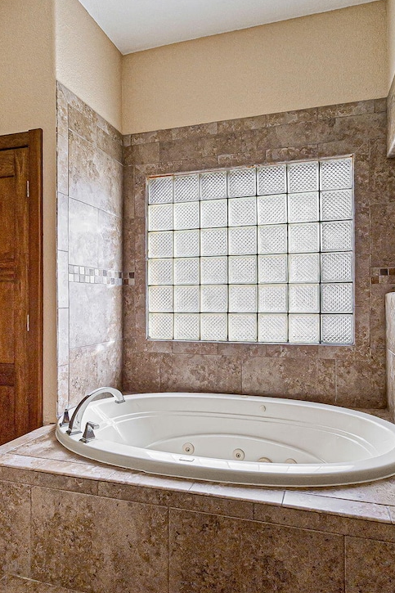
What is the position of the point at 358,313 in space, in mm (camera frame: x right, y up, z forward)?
(933, -99, 2265)

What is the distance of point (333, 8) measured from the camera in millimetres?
2284

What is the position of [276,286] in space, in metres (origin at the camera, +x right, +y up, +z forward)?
(0.50, 0.06, 2.49)

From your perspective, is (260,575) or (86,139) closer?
(260,575)

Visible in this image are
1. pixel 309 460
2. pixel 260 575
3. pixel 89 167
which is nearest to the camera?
pixel 260 575

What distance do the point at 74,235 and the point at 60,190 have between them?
0.81 ft

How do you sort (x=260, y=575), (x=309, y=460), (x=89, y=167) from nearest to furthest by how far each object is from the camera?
(x=260, y=575) < (x=309, y=460) < (x=89, y=167)

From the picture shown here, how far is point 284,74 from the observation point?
2396 mm

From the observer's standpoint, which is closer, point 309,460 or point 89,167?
point 309,460

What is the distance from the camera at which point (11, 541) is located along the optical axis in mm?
1585

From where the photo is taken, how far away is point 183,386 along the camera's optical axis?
263 centimetres

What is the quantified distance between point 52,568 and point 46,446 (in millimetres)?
461

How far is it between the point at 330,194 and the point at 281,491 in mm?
1715

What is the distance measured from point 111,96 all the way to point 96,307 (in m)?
1.40

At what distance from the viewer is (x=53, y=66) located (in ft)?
6.99

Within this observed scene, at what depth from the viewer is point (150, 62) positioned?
8.95 feet

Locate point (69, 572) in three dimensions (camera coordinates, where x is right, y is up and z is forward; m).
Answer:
(-0.46, -1.00, 1.49)

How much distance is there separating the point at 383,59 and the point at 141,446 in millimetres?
2575

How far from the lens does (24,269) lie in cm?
218

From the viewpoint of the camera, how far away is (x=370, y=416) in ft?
6.35

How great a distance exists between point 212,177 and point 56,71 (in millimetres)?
1045

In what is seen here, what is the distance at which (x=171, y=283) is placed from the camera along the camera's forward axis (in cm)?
273
